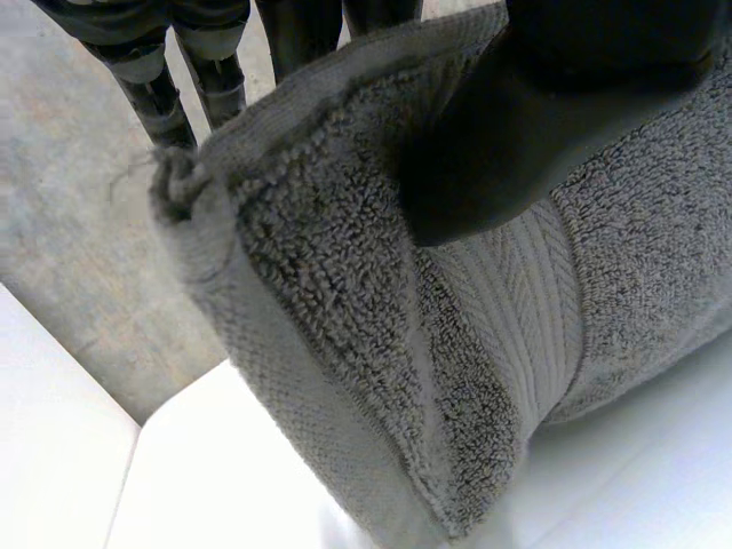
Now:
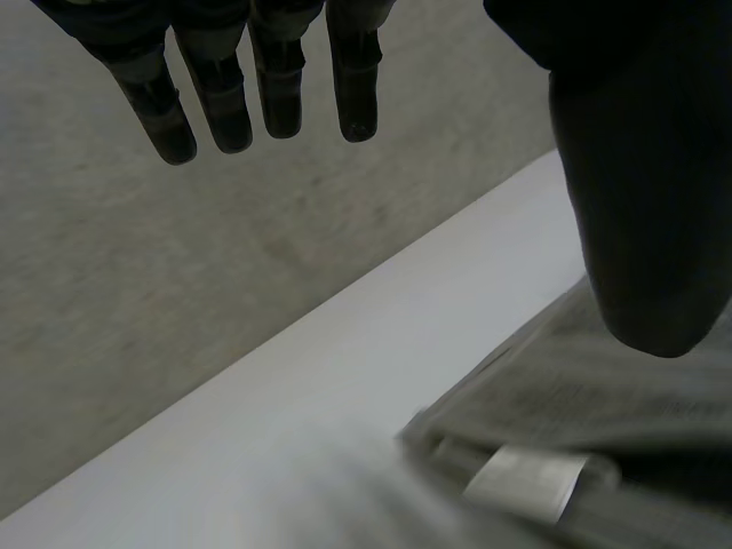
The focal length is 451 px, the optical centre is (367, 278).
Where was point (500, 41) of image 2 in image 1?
out of view
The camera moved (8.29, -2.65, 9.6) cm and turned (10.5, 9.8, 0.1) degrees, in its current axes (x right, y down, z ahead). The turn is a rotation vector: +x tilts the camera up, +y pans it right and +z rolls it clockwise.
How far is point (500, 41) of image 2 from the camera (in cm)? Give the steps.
Match in image 1: out of view, so can't triangulate
Estimated depth: about 86.2 cm
